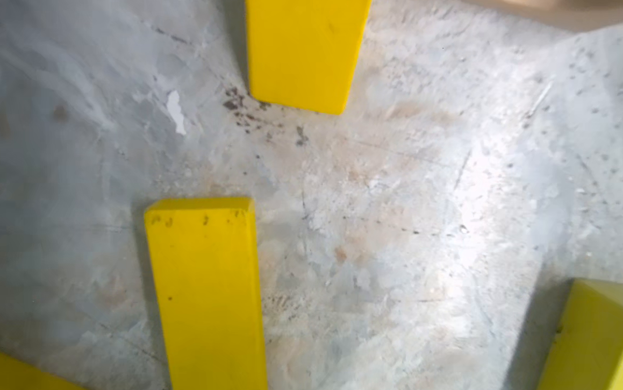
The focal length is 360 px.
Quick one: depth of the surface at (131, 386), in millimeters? I'd estimate 136 millimeters.
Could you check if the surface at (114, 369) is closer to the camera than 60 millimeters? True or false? False.
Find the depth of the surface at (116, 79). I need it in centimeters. Its depth is about 11.6 centimeters.
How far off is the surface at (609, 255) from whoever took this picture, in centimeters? Estimated at 12.8 centimeters.
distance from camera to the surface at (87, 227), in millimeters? Estimated at 124 millimeters.
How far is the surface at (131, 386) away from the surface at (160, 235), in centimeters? Roughly 6.6 centimeters.
